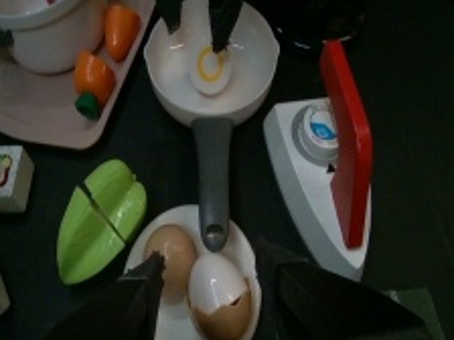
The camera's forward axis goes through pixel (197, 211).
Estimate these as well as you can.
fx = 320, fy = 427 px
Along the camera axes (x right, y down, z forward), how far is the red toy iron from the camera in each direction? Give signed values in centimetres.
10.1, -3.6, 21.9
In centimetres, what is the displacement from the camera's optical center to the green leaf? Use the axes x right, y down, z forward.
-6.7, 0.7, 22.3
